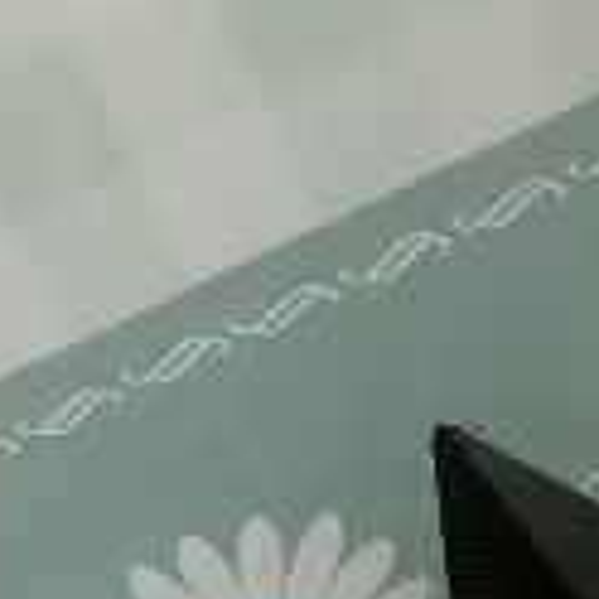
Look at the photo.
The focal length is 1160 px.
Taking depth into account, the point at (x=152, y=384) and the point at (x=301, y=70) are 10cm apart.
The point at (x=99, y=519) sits 35cm from the camera.
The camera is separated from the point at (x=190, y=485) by 35cm.
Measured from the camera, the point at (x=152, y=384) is 34cm away.
